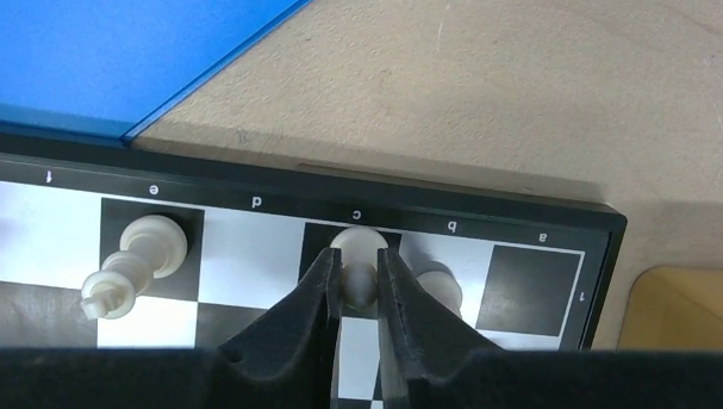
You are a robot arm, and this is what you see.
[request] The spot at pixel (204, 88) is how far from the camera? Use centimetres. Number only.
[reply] 16.9
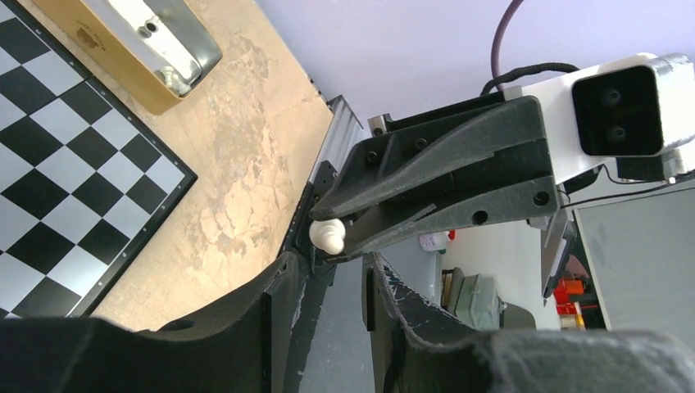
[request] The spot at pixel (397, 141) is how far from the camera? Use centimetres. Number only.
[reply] 20.2
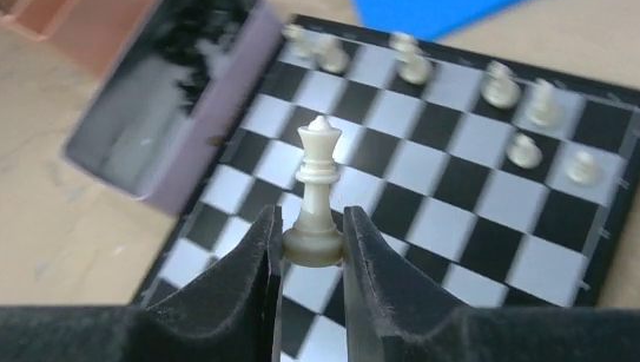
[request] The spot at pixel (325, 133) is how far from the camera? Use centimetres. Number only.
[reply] 13.7
